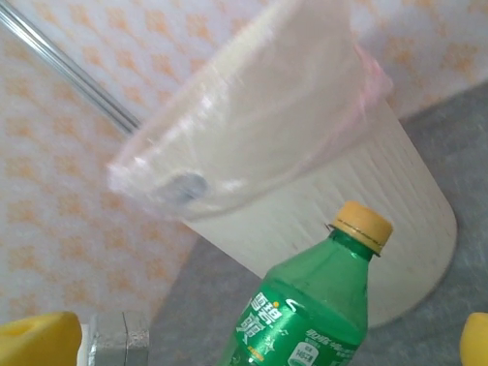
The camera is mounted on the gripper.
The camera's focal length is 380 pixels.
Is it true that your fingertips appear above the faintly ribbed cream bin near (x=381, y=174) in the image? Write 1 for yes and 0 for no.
0
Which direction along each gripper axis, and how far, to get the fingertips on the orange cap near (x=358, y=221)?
right: 4.6 centimeters, down: 3.1 centimeters, forward: 10.5 centimeters
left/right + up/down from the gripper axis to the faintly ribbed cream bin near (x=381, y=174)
right: 9.6 centimeters, down: 6.1 centimeters
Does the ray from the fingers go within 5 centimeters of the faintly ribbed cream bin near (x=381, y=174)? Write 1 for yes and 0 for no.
0
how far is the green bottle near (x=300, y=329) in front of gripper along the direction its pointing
~6.5 centimeters
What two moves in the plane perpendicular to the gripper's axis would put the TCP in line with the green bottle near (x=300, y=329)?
right: 1.4 centimeters, down: 6.8 centimeters
